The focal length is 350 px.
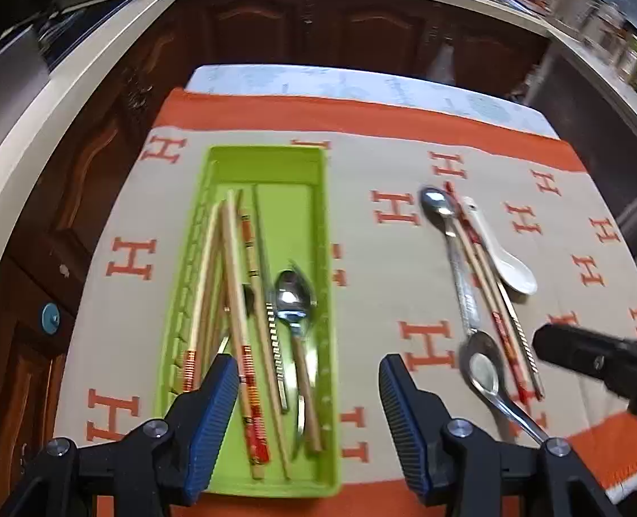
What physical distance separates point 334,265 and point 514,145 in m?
0.380

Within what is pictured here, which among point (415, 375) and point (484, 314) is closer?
point (415, 375)

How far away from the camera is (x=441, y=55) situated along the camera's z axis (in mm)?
875

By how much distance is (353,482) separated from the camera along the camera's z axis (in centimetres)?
21.4

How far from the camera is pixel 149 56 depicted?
576mm

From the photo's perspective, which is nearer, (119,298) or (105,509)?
(105,509)

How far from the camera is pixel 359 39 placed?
0.853 metres

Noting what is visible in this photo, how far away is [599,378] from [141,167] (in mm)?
433

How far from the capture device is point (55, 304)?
0.334 m

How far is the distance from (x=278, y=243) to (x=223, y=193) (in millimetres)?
86

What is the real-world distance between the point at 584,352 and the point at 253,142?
385 millimetres

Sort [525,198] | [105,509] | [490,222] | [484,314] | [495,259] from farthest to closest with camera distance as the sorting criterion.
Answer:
[525,198] → [490,222] → [495,259] → [484,314] → [105,509]

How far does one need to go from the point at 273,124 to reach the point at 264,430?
0.351 m

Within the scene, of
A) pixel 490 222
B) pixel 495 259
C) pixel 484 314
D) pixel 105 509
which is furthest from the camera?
pixel 490 222

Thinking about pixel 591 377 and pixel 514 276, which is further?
pixel 514 276

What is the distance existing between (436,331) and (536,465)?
23.0cm

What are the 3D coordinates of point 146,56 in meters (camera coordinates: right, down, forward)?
(-0.343, -0.411, 0.554)

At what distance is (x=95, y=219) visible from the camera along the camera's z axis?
44.3 centimetres

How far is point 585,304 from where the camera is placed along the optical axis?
12.60 inches

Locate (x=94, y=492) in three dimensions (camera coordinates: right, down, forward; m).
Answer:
(-0.056, 0.059, 0.060)

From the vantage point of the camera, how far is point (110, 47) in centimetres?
37.4

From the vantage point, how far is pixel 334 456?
0.188 meters

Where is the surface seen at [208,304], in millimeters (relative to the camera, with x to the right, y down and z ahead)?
(-91, 37, 276)
